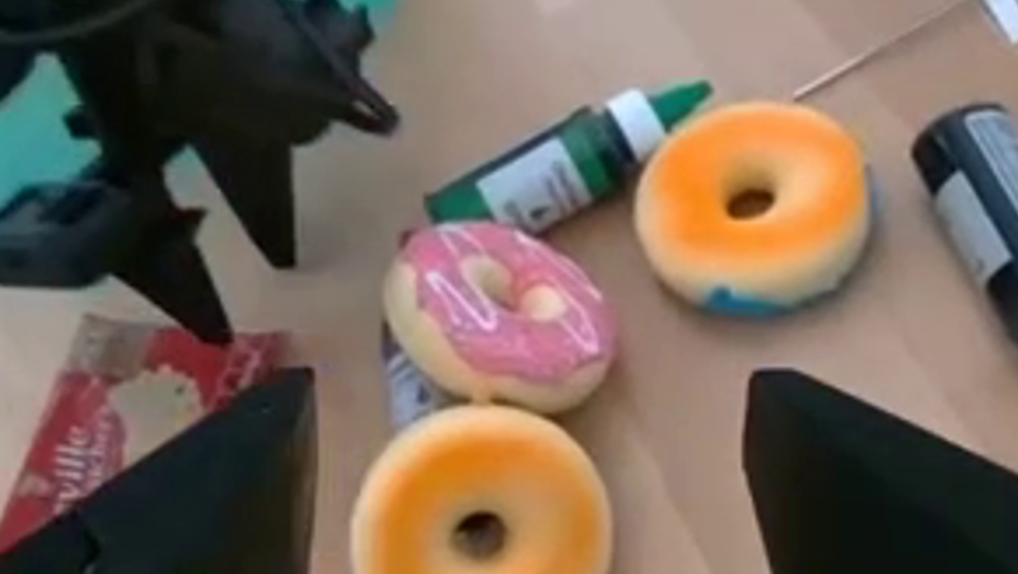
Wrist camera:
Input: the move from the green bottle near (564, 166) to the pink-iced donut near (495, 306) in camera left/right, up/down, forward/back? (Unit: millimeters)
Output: 30 left, 50 down and 56 back
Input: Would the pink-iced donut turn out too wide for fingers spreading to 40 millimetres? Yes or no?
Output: yes
